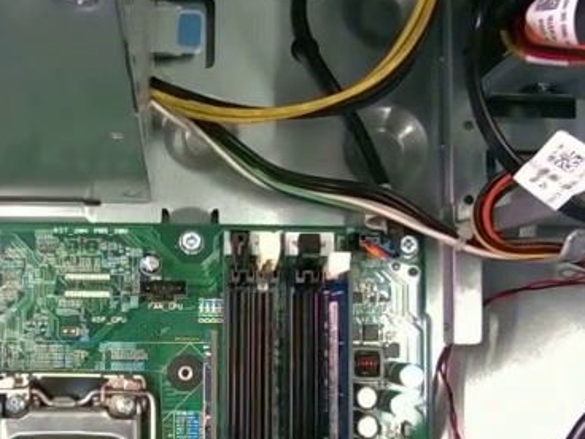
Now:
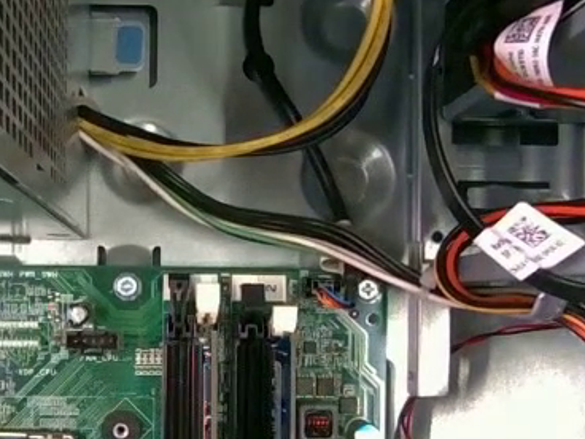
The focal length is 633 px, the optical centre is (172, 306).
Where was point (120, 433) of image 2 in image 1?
[184, 375]
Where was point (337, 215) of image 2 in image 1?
[379, 181]
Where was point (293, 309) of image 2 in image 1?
[346, 254]
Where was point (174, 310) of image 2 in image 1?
[236, 260]
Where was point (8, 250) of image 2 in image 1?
[80, 211]
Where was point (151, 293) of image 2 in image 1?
[213, 248]
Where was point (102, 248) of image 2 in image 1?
[165, 210]
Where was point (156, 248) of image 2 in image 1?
[214, 211]
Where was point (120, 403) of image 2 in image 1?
[184, 348]
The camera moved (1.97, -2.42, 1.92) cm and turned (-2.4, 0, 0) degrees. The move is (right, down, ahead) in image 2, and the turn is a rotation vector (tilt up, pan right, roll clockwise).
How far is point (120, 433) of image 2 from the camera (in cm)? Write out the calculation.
Match in image 1: (184, 375)
Lens distortion: small
Corrected for the turn = (184, 375) rotated by (2.4, 0, 0) degrees = (184, 348)
Parallax in y = 348 − 433 = -85 px
Pixels from centre = 348 − 306 = 42 px
Depth = (focal length × move down − pixels from centre × move ahead) ÷ parallax = (633 × (-2.42) − 42 × 1.92) ÷ (-85) = (-1531.86 − 80.64) ÷ (-85) = -1612.5 ÷ (-85) = 19.0 cm
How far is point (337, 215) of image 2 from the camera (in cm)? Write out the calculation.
Match in image 1: (379, 181)
Lens distortion: small
Corrected for the turn = (379, 181) rotated by (2.4, 0, 0) degrees = (381, 153)
Parallax in y = 153 − 215 = -62 px
Pixels from centre = 153 − 306 = -153 px
Depth = (focal length × move down − pixels from centre × move ahead) ÷ parallax = (633 × (-2.42) − (-153) × 1.92) ÷ (-62) = (-1531.86 − (-293.76)) ÷ (-62) = -1238.1 ÷ (-62) = 20.0 cm
